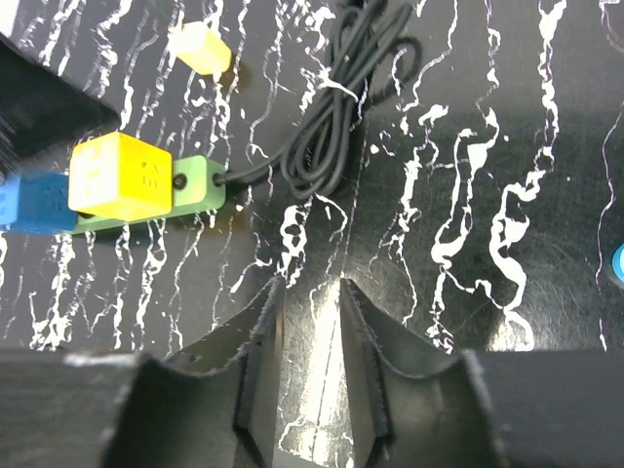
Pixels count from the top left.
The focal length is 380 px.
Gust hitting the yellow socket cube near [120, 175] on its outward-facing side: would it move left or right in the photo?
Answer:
right
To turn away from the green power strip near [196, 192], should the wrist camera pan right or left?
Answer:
right
